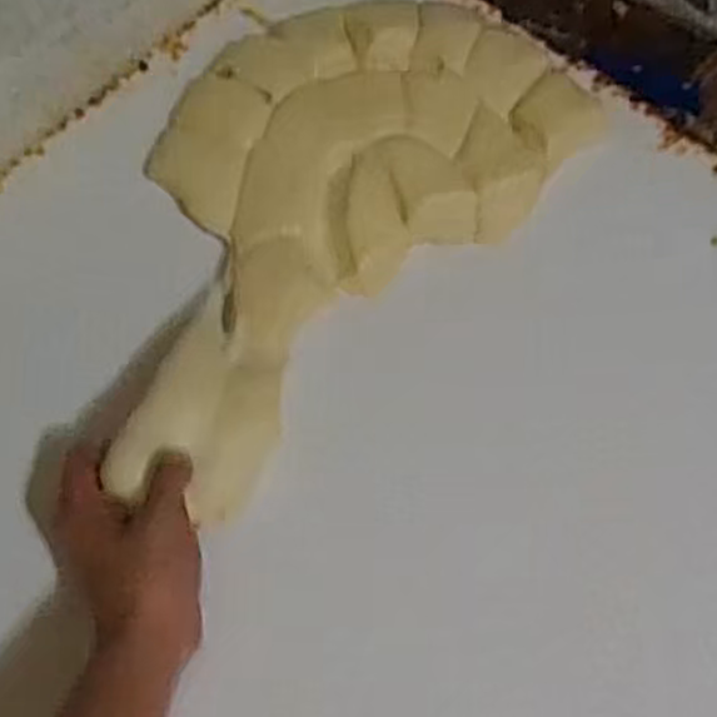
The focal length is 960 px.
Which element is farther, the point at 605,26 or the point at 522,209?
the point at 605,26

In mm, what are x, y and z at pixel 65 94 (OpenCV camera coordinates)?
(-214, -193, 699)

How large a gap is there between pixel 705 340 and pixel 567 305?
0.311 feet

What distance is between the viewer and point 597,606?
1.968 ft

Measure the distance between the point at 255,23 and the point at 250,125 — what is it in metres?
0.135

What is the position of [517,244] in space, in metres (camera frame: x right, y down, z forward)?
(0.109, -0.078, 0.667)

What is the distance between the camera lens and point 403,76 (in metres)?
0.693

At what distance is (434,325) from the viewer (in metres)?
0.653

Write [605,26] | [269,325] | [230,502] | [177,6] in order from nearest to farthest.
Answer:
[230,502] → [269,325] → [177,6] → [605,26]

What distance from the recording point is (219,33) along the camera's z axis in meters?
0.756

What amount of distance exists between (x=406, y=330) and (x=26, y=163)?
1.005ft

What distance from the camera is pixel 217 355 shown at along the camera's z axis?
598 mm

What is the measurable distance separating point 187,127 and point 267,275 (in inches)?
5.36

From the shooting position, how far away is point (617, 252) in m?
0.670

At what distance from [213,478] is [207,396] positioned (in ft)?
0.170

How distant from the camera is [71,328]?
75.0cm

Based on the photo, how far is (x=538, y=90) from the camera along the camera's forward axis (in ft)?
2.316

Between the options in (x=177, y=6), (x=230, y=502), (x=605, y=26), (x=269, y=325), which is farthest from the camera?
(x=605, y=26)

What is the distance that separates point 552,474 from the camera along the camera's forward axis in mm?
630

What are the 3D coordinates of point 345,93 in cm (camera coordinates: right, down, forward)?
(-0.9, -18.8, 68.6)

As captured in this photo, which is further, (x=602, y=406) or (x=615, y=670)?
(x=602, y=406)

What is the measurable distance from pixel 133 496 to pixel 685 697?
0.349 metres
